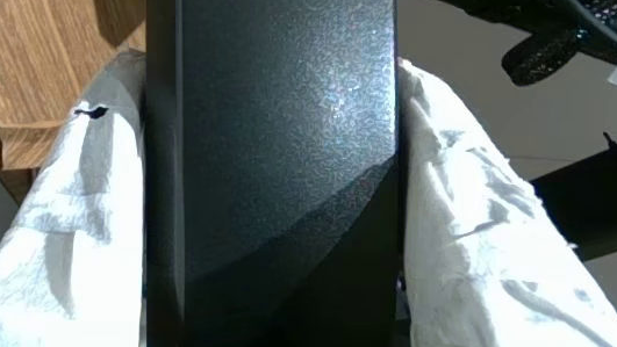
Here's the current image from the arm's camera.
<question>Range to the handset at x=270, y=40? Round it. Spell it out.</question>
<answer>nine centimetres</answer>
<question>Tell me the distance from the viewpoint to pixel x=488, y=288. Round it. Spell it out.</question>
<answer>seven centimetres</answer>
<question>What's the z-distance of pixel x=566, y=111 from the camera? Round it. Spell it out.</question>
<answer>ninety-nine centimetres</answer>
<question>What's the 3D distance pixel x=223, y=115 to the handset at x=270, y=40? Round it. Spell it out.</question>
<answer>one centimetre</answer>
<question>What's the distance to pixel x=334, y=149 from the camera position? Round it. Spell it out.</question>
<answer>nine centimetres</answer>
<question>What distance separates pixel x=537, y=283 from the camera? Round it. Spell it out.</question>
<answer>eight centimetres</answer>
